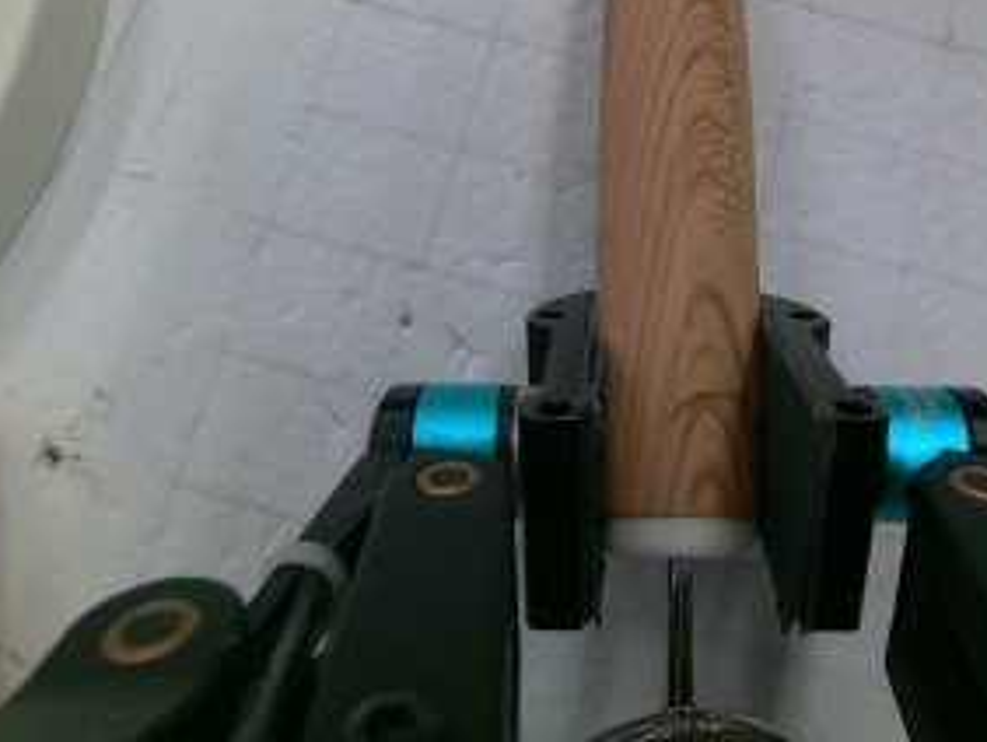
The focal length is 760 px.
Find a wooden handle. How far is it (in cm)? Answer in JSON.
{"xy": [677, 236], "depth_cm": 7.9}
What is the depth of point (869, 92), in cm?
12.1
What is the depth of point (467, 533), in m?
0.061
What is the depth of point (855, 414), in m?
0.070
